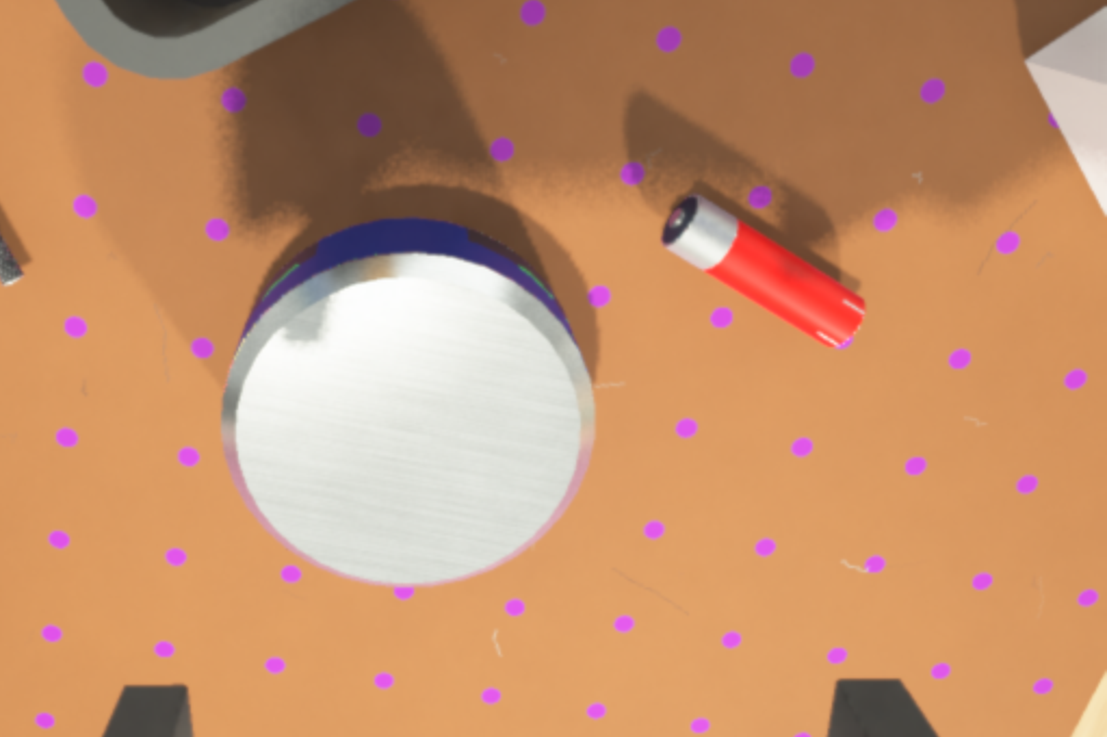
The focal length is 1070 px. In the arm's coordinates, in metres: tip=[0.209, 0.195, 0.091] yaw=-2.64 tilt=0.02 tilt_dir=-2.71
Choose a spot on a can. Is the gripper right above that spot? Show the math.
Can: pixel (408, 404)
Where the gripper would land: (464, 389)
Error right in the image ≈ -0.012 m
Error up in the image ≈ -0.003 m
Image right, in the arm's axes = (cos(yaw), sin(yaw)) = (cos(-2.64), sin(-2.64)) = (-0.877, -0.481)
Image up, in the arm's axes = (-sin(yaw), cos(yaw)) = (0.481, -0.877)
Move = error right × image right + error up × image up = -0.012 × (-0.877, -0.481) + (-0.003) × (0.481, -0.877) = (0.009, 0.008) m
Target = tip + move = (0.209, 0.195) + (0.009, 0.008) = (0.218, 0.203) m
Distance to move = √(0.009² + 0.008²) = 0.012 m
Lined up (within 0.02 m)? 0.012 < 0.02, so yes
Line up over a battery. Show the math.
Battery: pixel (763, 272)
Where the gripper would land: (464, 389)
Error right in the image ≈ 0.071 m
Error up in the image ≈ 0.018 m
Image right, in the arm's axes = (cos(yaw), sin(yaw)) = (cos(-2.64), sin(-2.64)) = (-0.877, -0.481)
Image up, in the arm's axes = (-sin(yaw), cos(yaw)) = (0.481, -0.877)
Move = error right × image right + error up × image up = 0.071 × (-0.877, -0.481) + 0.018 × (0.481, -0.877) = (-0.054, -0.050) m
Target = tip + move = (0.209, 0.195) + (-0.054, -0.050) = (0.155, 0.145) m
Distance to move = √((-0.054)² + (-0.050)²) = 0.074 m
Already lined up (within 0.02 m)? 0.074 ≥ 0.02, so no
